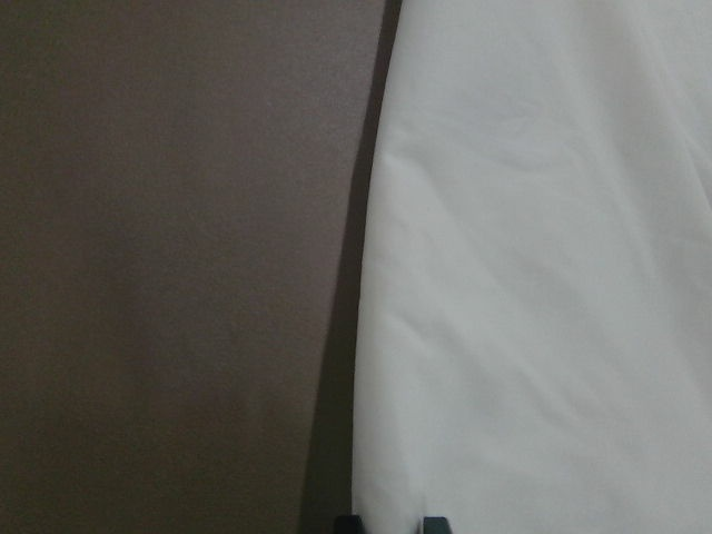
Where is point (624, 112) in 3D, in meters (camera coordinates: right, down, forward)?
(0.124, -0.073, 0.239)

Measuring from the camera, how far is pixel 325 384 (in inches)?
6.30

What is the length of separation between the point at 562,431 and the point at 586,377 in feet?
0.09

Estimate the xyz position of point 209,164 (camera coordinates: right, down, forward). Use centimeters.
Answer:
(-4.3, -3.1, 15.3)

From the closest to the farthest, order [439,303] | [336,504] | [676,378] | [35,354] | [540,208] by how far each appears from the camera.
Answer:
[35,354]
[336,504]
[439,303]
[540,208]
[676,378]

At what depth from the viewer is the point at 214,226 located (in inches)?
5.94

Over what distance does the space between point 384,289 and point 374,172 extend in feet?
0.14

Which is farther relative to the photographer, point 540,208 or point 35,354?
point 540,208

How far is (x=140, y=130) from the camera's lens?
145 mm

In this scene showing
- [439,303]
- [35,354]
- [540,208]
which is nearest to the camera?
[35,354]

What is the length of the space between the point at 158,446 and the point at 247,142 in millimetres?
91

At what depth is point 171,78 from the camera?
15.1 cm

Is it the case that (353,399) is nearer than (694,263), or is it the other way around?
(353,399)

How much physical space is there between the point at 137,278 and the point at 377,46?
0.12 m

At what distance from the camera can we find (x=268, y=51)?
0.551 ft

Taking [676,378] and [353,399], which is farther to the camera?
[676,378]

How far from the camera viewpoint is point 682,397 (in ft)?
0.78

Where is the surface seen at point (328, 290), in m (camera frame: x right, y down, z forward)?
(-0.009, 0.007, 0.165)

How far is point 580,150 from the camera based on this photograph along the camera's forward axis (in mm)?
227

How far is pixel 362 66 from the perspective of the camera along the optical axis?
0.18 m

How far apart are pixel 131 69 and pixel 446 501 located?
0.16m

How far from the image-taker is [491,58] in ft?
0.68

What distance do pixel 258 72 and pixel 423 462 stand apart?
0.14 meters
